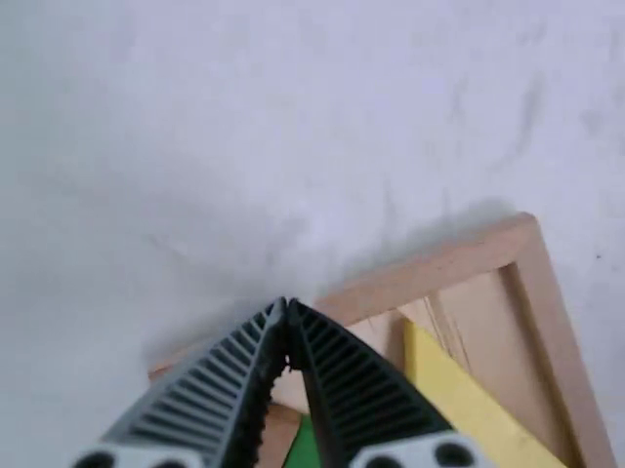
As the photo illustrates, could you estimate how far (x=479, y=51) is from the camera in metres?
0.117

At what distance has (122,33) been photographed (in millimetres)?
117

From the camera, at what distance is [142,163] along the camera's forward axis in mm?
125

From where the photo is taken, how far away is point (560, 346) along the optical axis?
0.133 metres

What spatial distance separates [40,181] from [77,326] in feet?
0.148

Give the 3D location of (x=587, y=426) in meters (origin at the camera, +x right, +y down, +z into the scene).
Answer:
(0.088, 0.061, 0.141)

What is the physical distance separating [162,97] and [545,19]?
103mm

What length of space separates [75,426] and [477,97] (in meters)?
0.161

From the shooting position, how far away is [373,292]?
131 mm

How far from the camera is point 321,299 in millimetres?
131

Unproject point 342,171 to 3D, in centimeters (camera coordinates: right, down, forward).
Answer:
(0.9, -1.8, 12.5)

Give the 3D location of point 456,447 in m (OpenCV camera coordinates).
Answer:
(0.024, 0.036, 0.075)

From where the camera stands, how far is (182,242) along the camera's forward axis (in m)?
0.131

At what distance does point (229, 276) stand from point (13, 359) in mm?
75

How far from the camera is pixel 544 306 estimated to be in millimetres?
128

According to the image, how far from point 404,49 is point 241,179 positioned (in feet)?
0.185

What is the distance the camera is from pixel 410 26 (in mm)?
116

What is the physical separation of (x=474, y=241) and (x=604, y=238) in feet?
0.128
